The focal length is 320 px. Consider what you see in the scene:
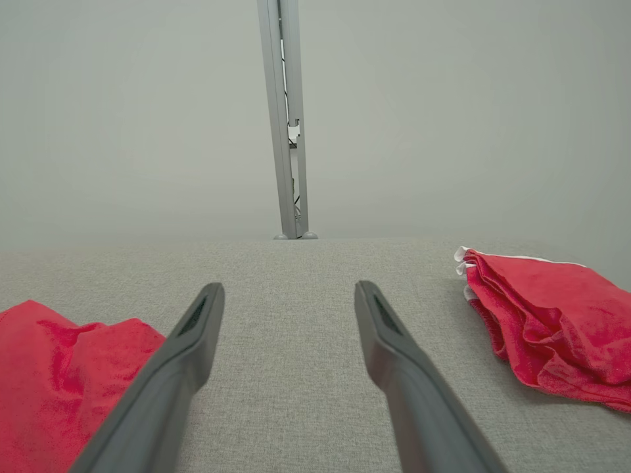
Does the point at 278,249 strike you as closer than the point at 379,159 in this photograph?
Yes

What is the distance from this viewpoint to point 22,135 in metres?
0.73

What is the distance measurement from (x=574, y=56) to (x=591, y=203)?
31.6cm

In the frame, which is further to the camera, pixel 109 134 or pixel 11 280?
pixel 109 134

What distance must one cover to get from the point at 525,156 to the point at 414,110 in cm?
25.7

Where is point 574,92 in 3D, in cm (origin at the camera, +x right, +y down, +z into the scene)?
(49.7, -27.6, 67.3)

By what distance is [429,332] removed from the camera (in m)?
0.31

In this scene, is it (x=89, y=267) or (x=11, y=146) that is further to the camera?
(x=11, y=146)

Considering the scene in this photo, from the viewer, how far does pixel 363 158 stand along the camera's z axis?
2.459 ft

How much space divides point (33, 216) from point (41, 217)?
2.4 cm

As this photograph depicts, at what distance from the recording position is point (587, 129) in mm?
698

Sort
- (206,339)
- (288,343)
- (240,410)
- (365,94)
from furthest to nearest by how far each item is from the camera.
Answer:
(365,94), (288,343), (240,410), (206,339)

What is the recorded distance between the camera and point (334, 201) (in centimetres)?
79.6

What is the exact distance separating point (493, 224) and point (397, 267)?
0.49 m

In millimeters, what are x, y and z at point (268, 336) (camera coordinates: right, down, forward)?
(-45, 96, 298)

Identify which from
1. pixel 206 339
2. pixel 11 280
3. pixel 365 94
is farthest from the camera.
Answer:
pixel 365 94

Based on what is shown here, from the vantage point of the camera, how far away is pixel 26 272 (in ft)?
1.46

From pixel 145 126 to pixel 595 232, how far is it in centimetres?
106.6

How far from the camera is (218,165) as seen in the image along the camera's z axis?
0.76 m

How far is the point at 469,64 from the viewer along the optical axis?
664mm

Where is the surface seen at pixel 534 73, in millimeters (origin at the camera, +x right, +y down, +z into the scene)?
(413, -310, 664)

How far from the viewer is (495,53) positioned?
65.4cm

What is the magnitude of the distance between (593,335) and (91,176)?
0.96 meters
